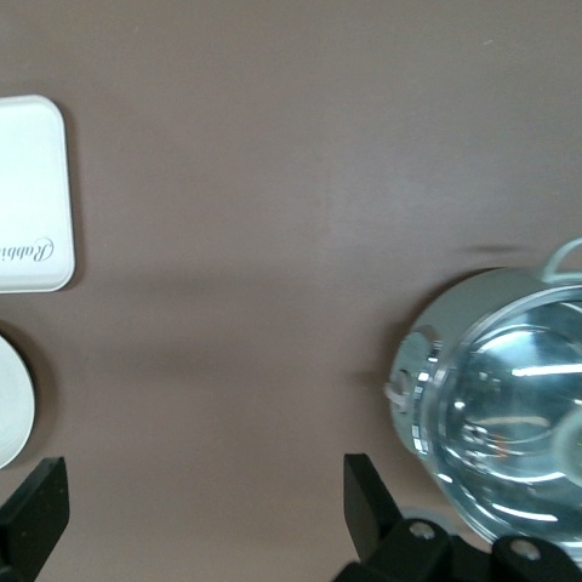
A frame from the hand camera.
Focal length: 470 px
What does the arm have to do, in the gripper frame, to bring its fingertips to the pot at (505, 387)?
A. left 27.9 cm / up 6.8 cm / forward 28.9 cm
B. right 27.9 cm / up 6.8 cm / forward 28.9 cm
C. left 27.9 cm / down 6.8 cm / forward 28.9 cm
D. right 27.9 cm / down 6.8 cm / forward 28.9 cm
D

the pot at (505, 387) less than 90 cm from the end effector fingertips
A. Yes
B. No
A

